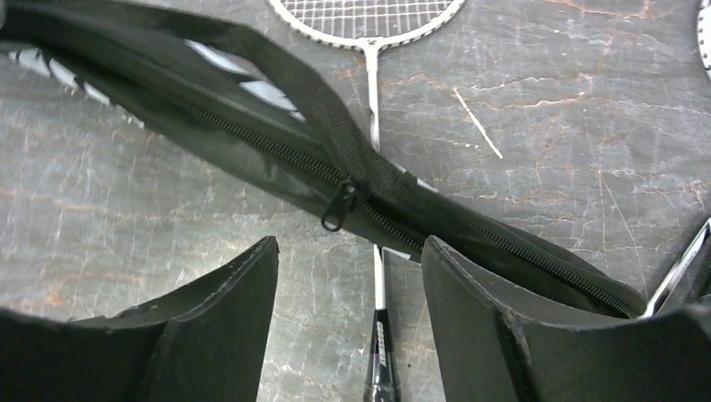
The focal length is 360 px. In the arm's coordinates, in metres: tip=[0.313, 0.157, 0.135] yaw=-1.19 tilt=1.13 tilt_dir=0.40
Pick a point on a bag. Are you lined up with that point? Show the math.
Bag: at (132, 52)
Spot straight below the gripper: (359, 264)
Error right in the picture: about -0.107 m
Error up in the picture: about 0.095 m
Picture right, in the arm's axes = (cos(yaw), sin(yaw)) = (cos(-1.19), sin(-1.19)) = (0.372, -0.928)
Picture up, in the arm's axes = (-sin(yaw), cos(yaw)) = (0.928, 0.372)
Move = error right * picture right + error up * picture up = -0.107 * (0.372, -0.928) + 0.095 * (0.928, 0.372) = (0.048, 0.135) m
New position = tip + move = (0.313, 0.157) + (0.048, 0.135) = (0.361, 0.292) m
Length of the move = sqrt(0.048^2 + 0.135^2) = 0.143 m
Lined up (within 0.02 m)? 0.143 >= 0.02, so no
